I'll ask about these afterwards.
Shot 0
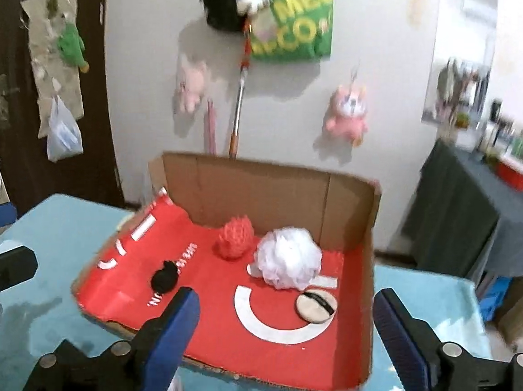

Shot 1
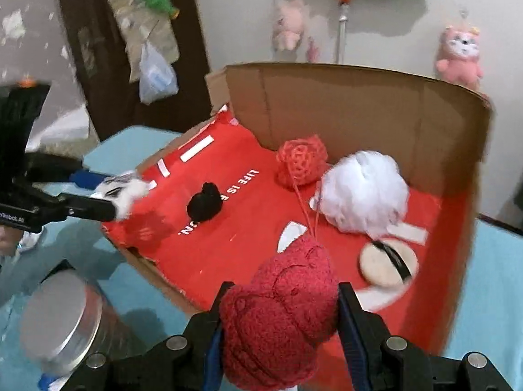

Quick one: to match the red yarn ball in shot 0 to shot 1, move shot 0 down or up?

Up

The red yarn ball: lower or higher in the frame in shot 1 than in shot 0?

Higher

